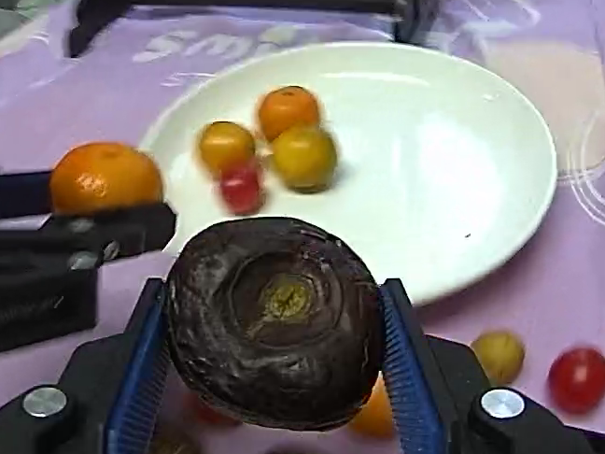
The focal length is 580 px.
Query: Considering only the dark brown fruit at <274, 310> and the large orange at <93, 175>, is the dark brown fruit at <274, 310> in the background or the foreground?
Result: the foreground
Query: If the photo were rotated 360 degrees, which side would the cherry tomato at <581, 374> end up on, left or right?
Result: right
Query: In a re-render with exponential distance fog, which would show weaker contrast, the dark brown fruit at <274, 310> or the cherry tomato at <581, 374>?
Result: the cherry tomato
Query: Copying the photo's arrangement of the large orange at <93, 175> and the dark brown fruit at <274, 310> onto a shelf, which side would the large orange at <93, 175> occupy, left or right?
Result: left
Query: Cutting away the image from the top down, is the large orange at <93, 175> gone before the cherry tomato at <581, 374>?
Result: yes
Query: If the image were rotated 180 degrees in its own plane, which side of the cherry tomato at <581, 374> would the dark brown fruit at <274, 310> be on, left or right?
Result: right
